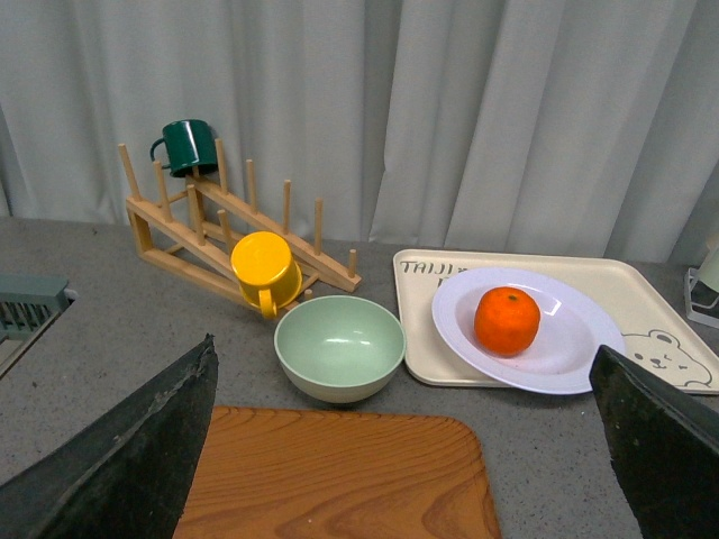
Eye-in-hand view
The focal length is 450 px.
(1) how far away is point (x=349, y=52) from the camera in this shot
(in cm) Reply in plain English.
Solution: From the lens, point (x=349, y=52) is about 59.5 cm away.
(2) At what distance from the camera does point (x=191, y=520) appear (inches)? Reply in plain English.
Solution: Seen from the camera, point (x=191, y=520) lies at a depth of 13.8 in.
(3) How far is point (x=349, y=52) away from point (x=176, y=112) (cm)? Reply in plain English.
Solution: From point (x=349, y=52) to point (x=176, y=112) it is 27.7 cm.
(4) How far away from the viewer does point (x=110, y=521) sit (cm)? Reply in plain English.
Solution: The range from the camera to point (x=110, y=521) is 6.4 cm.
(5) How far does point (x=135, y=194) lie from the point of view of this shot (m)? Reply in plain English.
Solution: Relative to the camera, point (x=135, y=194) sits at a depth of 0.616 m.
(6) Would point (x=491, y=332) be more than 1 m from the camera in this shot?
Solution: No
